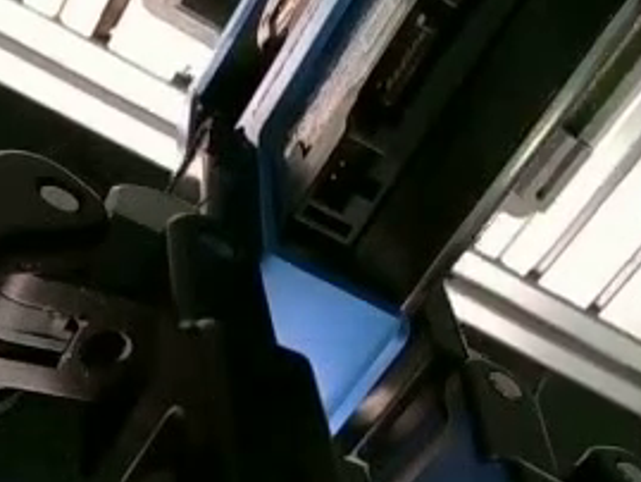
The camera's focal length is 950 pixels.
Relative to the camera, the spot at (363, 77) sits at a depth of thirteen centimetres.
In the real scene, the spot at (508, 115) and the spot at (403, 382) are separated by four centimetres, point to point.
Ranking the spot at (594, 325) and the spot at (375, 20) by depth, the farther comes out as the spot at (594, 325).
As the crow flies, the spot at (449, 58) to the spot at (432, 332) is four centimetres.
